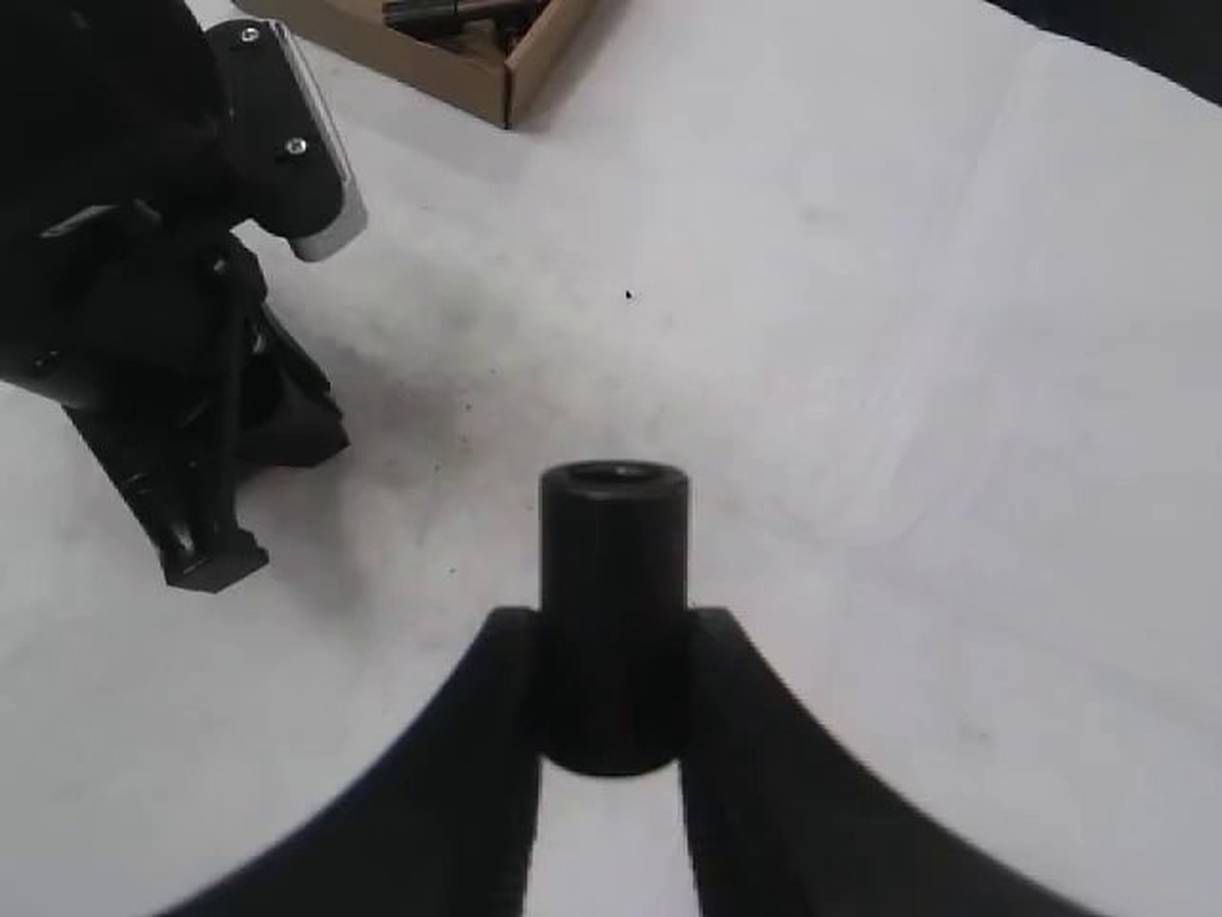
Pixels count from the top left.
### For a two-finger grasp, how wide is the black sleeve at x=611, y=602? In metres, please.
Approximately 0.017 m.

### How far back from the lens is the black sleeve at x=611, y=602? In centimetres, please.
10.5 cm, roughly.

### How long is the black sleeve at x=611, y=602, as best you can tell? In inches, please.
Looks like 1.4 in.

